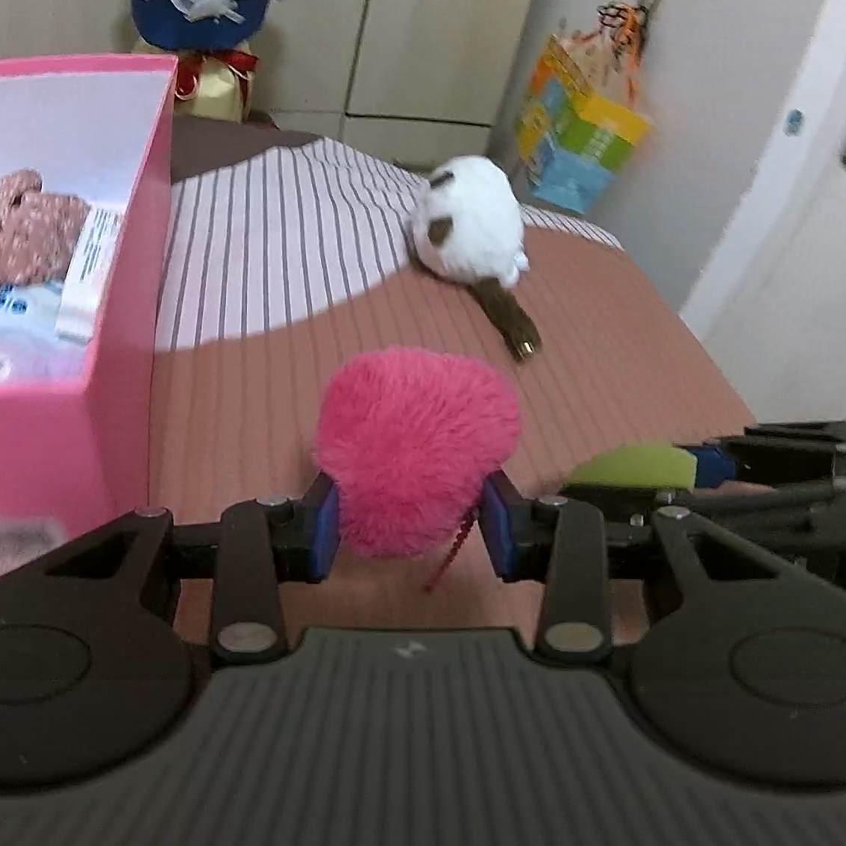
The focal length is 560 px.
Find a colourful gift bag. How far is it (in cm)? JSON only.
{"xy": [577, 136], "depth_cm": 74.8}
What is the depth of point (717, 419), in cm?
33.3
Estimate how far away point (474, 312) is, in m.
0.35
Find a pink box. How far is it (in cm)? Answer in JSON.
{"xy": [25, 477], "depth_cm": 11.2}
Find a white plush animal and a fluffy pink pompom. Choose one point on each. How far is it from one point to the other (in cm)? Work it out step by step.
White plush animal: pixel (468, 227), depth: about 33.3 cm
Fluffy pink pompom: pixel (415, 429), depth: about 13.6 cm
Offset across the image: about 9.9 cm
Depth offset = 33.3 - 13.6 = 19.7 cm
Distance = sqrt(offset across the image^2 + depth offset^2) = sqrt(9.9^2 + 19.7^2) = 22.0 cm
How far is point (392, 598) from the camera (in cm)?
19.7
